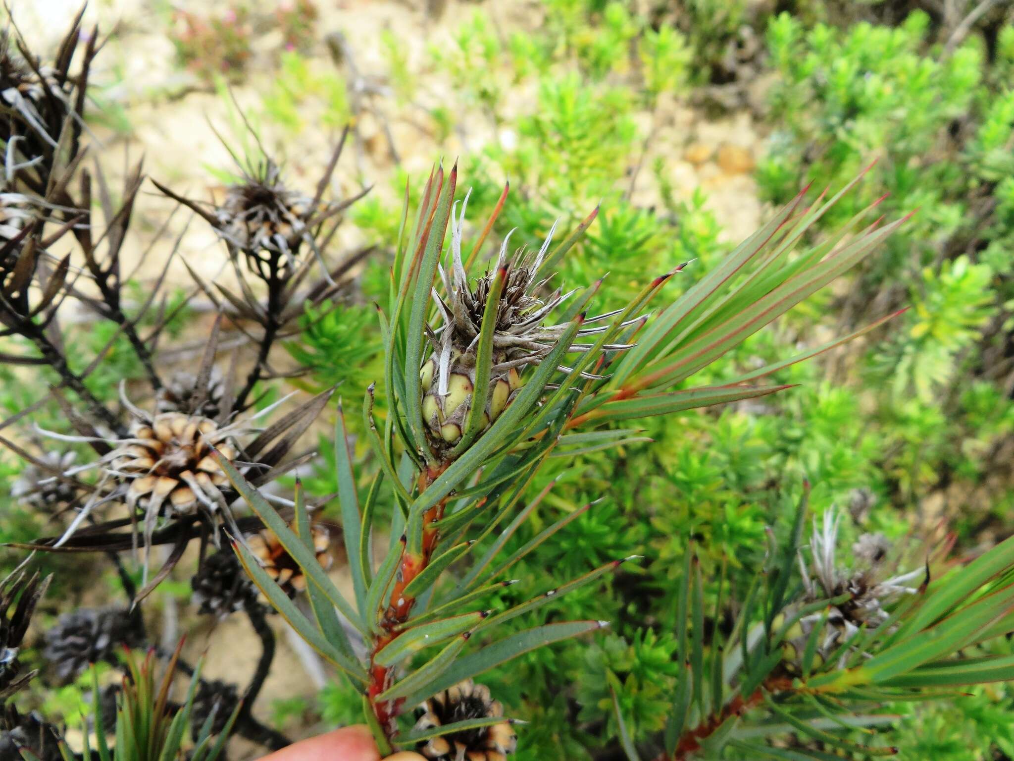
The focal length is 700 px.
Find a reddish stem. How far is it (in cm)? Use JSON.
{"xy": [403, 603], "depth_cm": 13.9}
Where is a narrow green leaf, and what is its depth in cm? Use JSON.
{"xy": [421, 314], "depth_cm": 10.7}
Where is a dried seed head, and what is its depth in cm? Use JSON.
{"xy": [507, 338], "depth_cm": 11.3}
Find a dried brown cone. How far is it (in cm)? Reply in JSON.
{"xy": [174, 463], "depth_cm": 16.3}
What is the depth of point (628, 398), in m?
0.127
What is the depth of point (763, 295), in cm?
11.6
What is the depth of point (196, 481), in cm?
16.3
